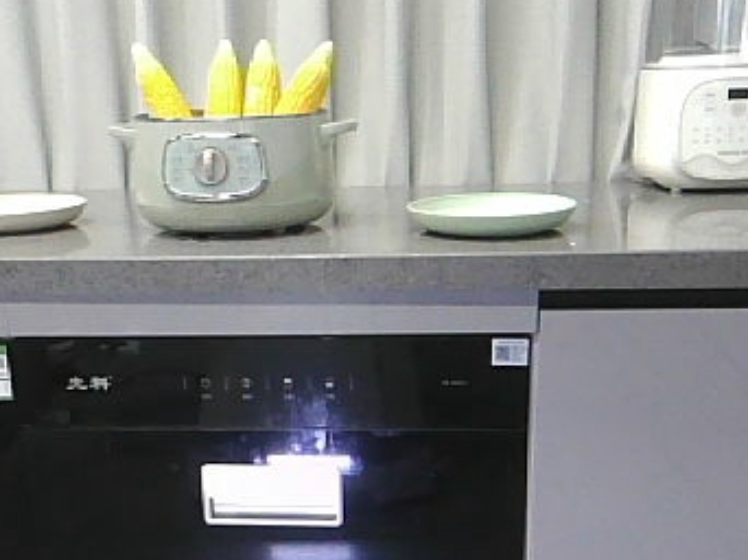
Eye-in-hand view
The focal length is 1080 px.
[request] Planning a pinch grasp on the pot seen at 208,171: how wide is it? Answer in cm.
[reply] 12.2 cm.
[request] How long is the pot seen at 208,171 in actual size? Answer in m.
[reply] 0.237 m.
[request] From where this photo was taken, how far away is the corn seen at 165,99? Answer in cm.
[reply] 130.7 cm.
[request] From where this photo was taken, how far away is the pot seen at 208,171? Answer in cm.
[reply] 120.8 cm.
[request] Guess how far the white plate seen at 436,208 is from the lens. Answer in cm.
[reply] 131.5 cm.
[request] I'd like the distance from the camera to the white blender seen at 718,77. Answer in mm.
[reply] 1434 mm.
